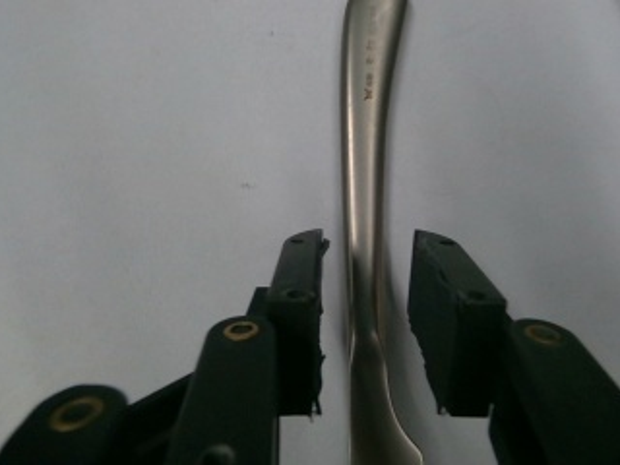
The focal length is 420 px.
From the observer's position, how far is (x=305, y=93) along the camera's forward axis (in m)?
0.129

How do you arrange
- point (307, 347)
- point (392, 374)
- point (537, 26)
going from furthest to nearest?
point (537, 26)
point (392, 374)
point (307, 347)

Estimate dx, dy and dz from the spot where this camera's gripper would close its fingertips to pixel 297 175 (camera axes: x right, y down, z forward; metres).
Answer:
(-0.017, -0.024, 0.016)

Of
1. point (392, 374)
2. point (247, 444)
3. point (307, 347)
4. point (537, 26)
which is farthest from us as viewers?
point (537, 26)

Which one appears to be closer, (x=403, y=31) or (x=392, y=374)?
(x=392, y=374)

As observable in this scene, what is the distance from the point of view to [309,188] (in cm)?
12.7

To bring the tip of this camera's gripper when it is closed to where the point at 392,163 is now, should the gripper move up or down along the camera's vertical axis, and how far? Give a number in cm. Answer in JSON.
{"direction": "up", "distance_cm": 2.7}

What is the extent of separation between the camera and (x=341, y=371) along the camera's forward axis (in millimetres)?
102

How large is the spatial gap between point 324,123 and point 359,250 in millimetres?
46

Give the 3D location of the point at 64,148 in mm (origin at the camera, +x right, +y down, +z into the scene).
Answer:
(-77, -26, 134)

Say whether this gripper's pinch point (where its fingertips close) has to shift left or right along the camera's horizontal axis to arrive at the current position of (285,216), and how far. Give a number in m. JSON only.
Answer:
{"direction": "left", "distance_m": 0.020}

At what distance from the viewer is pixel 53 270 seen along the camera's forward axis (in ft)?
0.429

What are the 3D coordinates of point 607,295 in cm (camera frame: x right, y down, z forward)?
(8.6, 1.8, 11.8)

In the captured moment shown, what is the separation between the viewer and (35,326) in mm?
130

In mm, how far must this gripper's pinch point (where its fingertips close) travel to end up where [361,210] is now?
16

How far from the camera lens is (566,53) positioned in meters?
0.124

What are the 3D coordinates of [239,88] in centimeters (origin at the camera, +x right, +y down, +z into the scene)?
(-2.2, -4.5, 13.1)

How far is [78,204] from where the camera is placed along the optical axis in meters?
0.132

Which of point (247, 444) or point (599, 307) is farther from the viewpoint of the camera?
point (599, 307)

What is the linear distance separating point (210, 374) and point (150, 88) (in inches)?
4.13

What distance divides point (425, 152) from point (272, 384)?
0.296 feet

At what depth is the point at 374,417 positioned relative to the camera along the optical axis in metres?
0.101

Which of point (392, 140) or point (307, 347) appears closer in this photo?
point (307, 347)

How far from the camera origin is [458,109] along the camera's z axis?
125 millimetres

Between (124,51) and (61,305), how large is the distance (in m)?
0.082

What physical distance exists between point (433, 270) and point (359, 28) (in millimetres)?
87

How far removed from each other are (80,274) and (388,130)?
103 millimetres
